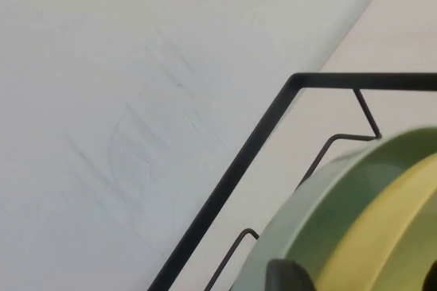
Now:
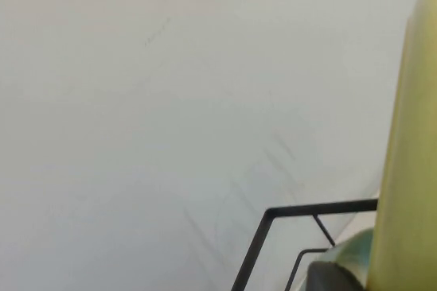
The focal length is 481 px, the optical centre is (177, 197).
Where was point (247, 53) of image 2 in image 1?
out of view
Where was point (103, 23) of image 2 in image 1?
out of view
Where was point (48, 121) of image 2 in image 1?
out of view
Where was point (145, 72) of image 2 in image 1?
out of view
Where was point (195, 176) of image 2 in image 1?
[68, 100]
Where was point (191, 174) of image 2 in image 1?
[63, 97]
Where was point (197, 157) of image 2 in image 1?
[67, 76]
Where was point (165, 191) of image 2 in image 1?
[32, 118]
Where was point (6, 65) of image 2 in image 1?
out of view
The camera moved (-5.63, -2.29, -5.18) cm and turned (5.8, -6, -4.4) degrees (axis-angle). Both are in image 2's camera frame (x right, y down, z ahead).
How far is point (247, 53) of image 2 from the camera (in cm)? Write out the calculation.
In image 1: out of view, so can't triangulate
Depth by eye ~ 45.8 cm
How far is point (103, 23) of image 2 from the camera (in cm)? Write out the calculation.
In image 1: out of view, so can't triangulate
Depth by eye ~ 39.6 cm
